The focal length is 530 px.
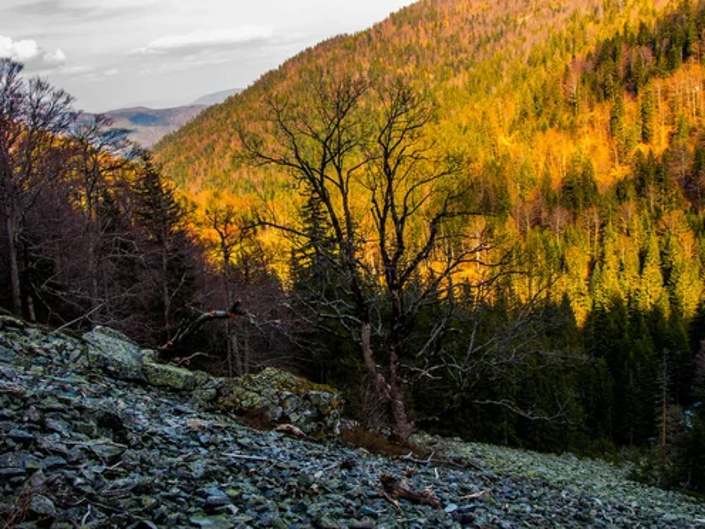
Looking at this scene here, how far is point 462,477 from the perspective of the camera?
10.2 metres

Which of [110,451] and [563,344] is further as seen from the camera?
[563,344]

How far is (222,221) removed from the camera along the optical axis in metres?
24.8

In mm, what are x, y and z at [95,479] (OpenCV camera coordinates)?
(-2632, 2206, 5397)

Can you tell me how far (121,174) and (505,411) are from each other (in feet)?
117

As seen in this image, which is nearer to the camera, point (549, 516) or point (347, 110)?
point (549, 516)

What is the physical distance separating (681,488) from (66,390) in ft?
133

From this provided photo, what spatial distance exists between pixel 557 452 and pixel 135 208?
40794 millimetres

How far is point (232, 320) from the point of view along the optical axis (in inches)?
1072

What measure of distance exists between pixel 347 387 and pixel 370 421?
17718 mm

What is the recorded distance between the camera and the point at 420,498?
7620 millimetres

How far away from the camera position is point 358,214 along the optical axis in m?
16.9

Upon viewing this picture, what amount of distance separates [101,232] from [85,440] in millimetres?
21113

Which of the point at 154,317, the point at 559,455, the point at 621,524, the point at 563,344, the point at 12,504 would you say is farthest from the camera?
the point at 563,344

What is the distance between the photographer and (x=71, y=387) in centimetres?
853

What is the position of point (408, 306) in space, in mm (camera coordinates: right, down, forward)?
(1442, 1077, 13736)

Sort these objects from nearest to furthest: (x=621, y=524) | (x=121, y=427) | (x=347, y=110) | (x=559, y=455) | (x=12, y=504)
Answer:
(x=12, y=504)
(x=121, y=427)
(x=621, y=524)
(x=347, y=110)
(x=559, y=455)

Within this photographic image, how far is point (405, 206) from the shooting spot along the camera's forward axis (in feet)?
40.8

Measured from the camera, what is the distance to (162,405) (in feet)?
31.7

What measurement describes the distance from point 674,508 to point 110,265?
3176 cm

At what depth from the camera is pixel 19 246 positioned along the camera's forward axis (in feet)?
85.0

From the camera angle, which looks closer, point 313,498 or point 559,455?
point 313,498

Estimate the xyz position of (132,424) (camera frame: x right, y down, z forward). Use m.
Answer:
(-3.26, 2.37, 7.83)
